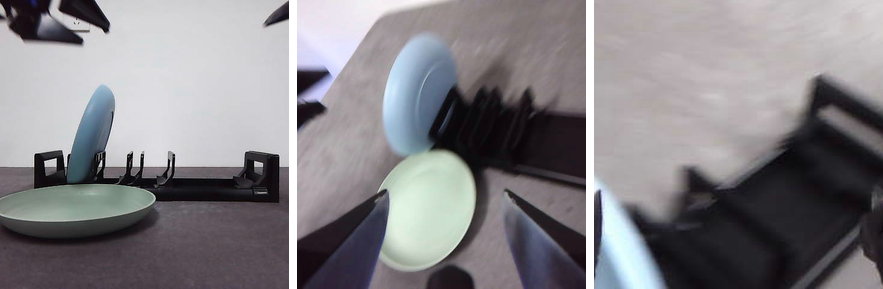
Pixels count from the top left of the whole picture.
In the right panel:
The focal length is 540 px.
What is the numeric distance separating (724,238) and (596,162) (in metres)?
0.156

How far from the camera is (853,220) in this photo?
0.463 m

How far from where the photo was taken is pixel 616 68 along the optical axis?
60.5 centimetres

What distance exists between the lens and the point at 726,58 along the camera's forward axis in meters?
0.635

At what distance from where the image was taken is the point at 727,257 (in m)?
0.400

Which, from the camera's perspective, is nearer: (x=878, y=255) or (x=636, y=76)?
(x=878, y=255)

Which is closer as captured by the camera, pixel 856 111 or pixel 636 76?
pixel 856 111

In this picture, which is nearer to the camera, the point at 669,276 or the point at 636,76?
the point at 669,276

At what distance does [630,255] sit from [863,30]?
0.563 m

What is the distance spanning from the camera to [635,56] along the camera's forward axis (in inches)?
24.60

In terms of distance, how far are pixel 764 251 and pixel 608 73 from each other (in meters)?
0.305

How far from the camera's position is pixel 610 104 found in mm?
560

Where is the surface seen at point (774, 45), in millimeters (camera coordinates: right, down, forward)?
(44, -122, 661)

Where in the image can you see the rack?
[788,230]

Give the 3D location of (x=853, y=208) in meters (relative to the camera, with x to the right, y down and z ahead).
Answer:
(0.099, 0.055, 0.472)

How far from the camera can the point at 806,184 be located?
48.8 centimetres

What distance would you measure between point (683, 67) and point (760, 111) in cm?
11.2

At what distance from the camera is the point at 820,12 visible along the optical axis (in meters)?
0.728
